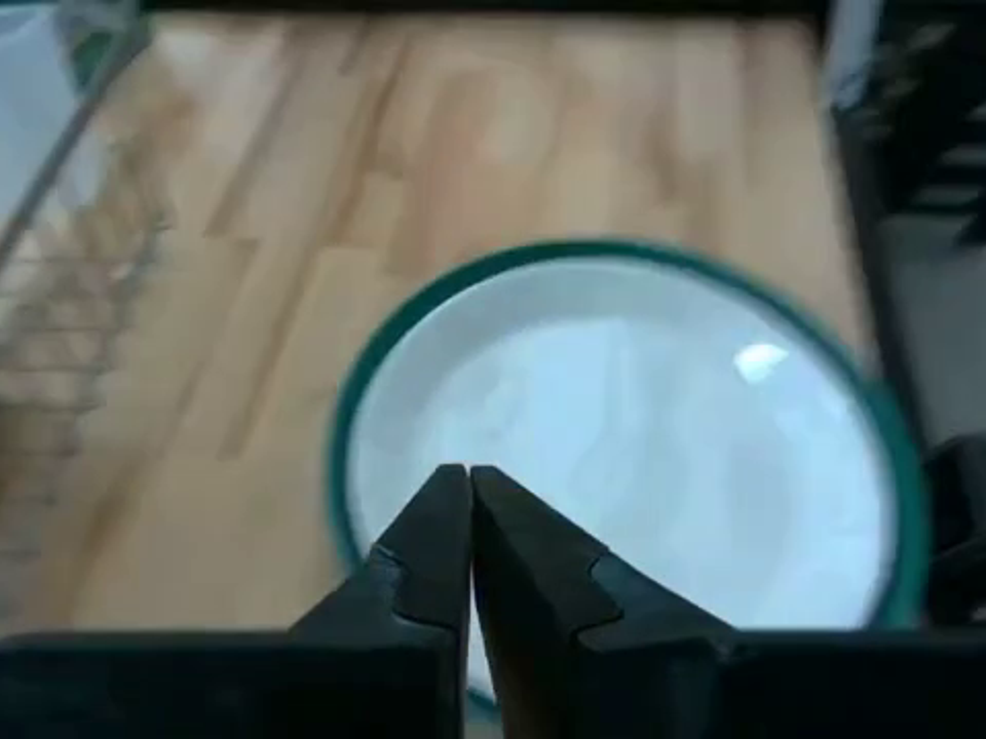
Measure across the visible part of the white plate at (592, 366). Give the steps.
True span ≈ 24.0 cm
Opposite edges: (355, 372), (907, 478)
Apparent span = √((907 - 355)² + (478 - 372)²) = 562 px
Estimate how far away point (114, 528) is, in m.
0.332
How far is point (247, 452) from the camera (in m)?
0.349
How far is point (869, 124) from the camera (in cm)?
44.3
